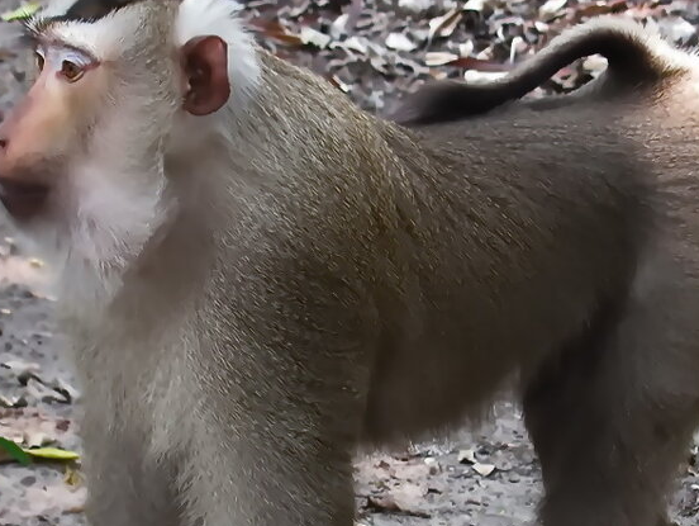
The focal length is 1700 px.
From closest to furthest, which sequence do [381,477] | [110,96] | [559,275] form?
1. [110,96]
2. [559,275]
3. [381,477]

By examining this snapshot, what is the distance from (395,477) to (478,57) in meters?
3.56

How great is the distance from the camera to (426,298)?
3.73 metres

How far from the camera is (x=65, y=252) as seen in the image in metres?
3.35

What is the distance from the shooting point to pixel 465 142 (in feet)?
13.1

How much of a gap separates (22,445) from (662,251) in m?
2.14

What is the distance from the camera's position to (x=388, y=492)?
5318mm

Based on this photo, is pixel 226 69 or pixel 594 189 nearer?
pixel 226 69

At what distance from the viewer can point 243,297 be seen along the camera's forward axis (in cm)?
332

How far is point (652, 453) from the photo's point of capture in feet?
12.9

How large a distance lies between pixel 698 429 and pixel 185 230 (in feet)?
4.75

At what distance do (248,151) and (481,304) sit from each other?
740 millimetres

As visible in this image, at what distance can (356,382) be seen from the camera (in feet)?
11.5

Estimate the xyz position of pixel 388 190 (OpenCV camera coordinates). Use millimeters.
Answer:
(82, -154, 3635)

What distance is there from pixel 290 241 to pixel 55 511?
176cm

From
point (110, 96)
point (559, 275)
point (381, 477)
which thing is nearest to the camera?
point (110, 96)

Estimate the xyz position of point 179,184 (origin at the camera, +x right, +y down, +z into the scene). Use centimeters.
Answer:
(-33, -15, 334)

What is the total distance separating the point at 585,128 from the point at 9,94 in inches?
165

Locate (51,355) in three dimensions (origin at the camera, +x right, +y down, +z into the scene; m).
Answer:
(-1.01, 0.31, 5.71)

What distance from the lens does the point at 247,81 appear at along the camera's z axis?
3.39 meters

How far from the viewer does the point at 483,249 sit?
151 inches

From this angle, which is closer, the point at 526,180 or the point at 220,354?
the point at 220,354
